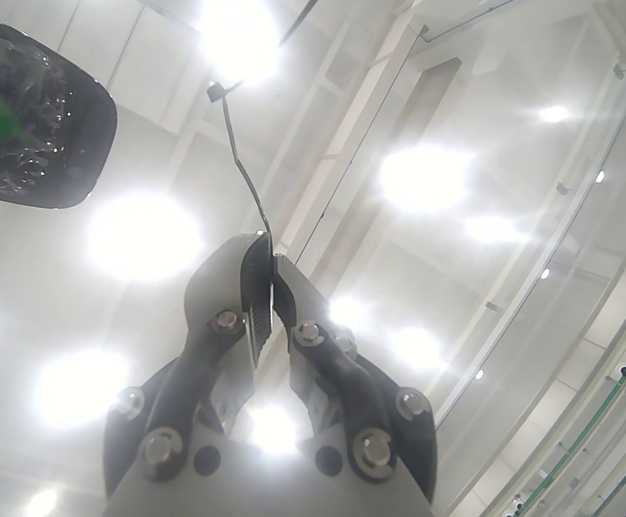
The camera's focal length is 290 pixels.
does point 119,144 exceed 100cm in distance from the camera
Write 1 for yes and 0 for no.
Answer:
1
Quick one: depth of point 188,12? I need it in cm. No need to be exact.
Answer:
Estimated at 337cm.
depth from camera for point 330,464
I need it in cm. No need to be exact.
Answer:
Looks like 6cm.
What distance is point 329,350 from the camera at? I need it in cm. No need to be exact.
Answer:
About 8cm.
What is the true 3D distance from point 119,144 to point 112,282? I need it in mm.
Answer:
Approximately 1740mm.
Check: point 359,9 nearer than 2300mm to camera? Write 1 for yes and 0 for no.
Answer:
0
